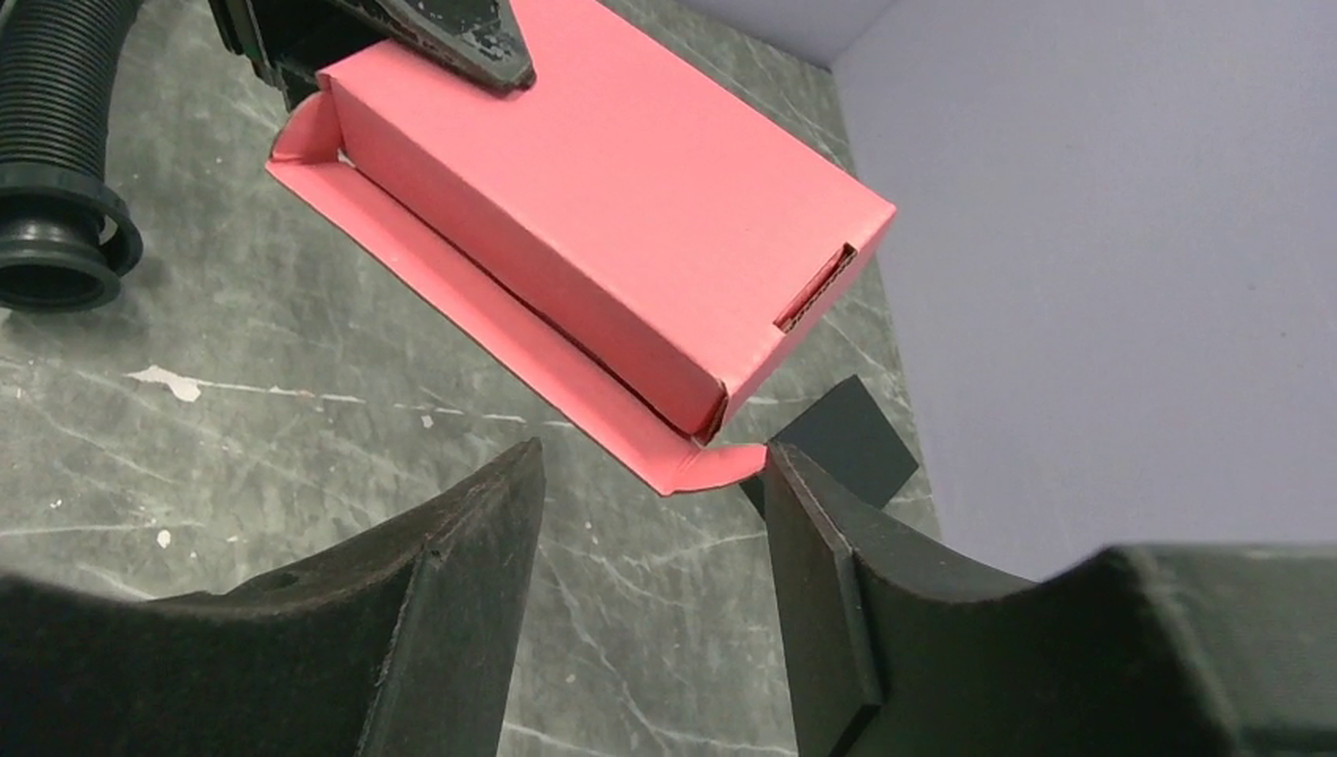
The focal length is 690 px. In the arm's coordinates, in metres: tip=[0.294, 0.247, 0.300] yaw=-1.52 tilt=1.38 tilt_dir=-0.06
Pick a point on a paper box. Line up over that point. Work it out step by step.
Paper box: pixel (601, 213)
Going straight down, the gripper lands at: (647, 465)
Offset right in the picture ~ -0.020 m
Offset up in the picture ~ 0.053 m
Picture right, in the arm's axes = (cos(yaw), sin(yaw)) = (cos(-1.52), sin(-1.52)) = (0.051, -0.999)
Picture up, in the arm's axes = (-sin(yaw), cos(yaw)) = (0.999, 0.051)
Move = offset right * picture right + offset up * picture up = -0.020 * (0.051, -0.999) + 0.053 * (0.999, 0.051) = (0.052, 0.023) m
Target = tip + move = (0.294, 0.247) + (0.052, 0.023) = (0.346, 0.270) m
Length of the move = sqrt(0.052**2 + 0.023**2) = 0.057 m
Lined up to begin with (within 0.02 m)? 0.057 >= 0.02, so no
